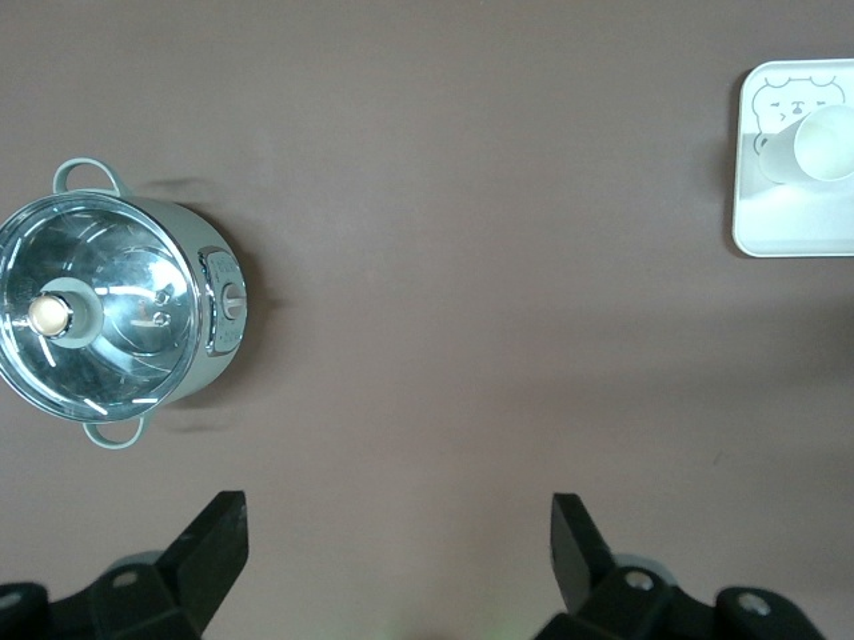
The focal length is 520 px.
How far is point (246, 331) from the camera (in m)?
0.664
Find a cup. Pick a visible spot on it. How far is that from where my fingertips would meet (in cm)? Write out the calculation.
Where the fingertips would meet: pixel (398, 521), depth ≈ 16.4 cm
Cup: pixel (814, 150), depth ≈ 52.5 cm
Ahead = object depth - fingertip depth = 52.5 - 16.4 = 36.1 cm
Right of the fingertips ≈ 40.3 cm
Down from the fingertips ≈ -24.2 cm
Total distance = sqrt(ahead^2 + right^2 + down^2) = sqrt(36.1^2 + 40.3^2 + (-24.2)^2) = 59.3 cm
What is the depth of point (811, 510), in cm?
65.7
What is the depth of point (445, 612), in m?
0.701
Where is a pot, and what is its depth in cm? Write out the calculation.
Pixel: (123, 290)
Edges: (20, 392), (195, 213)
Apparent span = sqrt((195 - 20)^2 + (392 - 213)^2) = 250 px
True span ≈ 26.6 cm
Depth = focal length * true span / apparent span = 520 * 26.6 / 250 = 55.3 cm
